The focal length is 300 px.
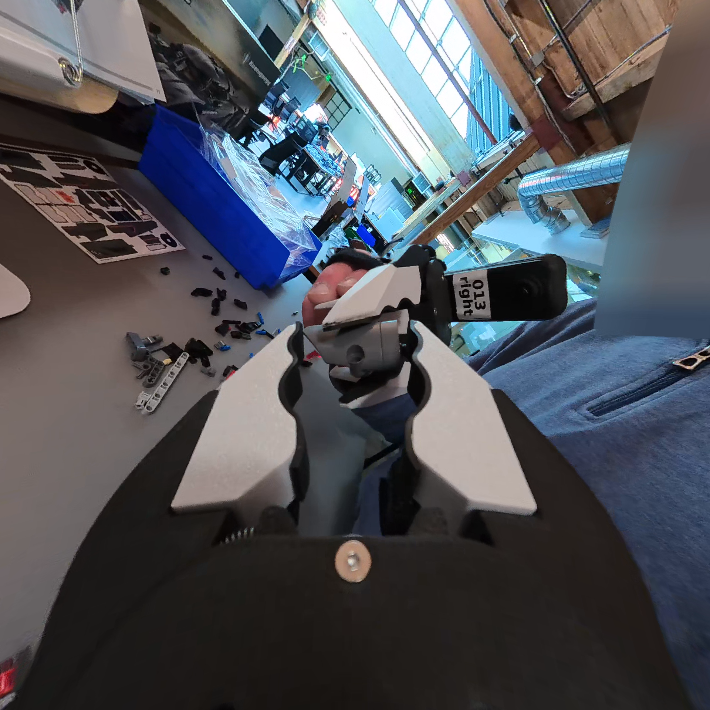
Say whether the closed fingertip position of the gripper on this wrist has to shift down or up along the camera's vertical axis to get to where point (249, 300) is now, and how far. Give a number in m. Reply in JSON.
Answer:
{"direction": "up", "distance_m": 0.078}

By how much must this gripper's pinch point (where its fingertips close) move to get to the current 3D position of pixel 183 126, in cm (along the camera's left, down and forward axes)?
(29.0, -37.0, 35.1)

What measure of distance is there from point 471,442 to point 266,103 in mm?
6661

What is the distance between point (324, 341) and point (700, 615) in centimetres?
23.9

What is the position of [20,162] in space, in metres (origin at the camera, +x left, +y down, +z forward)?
(0.365, -0.210, 0.325)

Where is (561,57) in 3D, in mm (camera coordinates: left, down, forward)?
(-2058, -2961, 2968)

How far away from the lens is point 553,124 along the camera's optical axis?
3.234 meters

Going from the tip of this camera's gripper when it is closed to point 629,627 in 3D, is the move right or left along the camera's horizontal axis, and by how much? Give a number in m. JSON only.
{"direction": "right", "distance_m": 0.041}

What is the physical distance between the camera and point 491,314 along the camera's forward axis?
0.235 metres

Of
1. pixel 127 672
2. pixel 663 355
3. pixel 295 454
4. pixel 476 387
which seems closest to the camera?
pixel 127 672

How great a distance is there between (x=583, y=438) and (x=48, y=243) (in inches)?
20.46

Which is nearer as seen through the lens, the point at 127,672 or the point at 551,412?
the point at 127,672

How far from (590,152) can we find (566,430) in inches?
175.43

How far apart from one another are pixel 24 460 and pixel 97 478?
0.137ft

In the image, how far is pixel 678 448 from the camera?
0.202m

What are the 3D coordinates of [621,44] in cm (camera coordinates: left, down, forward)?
(-226.1, -262.7, 252.4)

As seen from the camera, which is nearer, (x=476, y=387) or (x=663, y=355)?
(x=476, y=387)

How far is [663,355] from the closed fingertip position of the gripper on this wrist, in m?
0.271

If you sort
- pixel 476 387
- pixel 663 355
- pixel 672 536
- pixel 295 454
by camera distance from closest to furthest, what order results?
pixel 295 454 < pixel 476 387 < pixel 672 536 < pixel 663 355

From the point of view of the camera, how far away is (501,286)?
0.726 ft

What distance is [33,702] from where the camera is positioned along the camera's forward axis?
0.128ft

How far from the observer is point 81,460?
21.5 centimetres

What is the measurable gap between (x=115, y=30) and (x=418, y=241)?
4248 millimetres

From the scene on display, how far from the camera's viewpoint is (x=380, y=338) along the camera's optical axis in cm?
13.3

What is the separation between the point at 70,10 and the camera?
0.605ft

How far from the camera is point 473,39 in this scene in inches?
123.96

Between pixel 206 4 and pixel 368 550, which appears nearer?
pixel 368 550
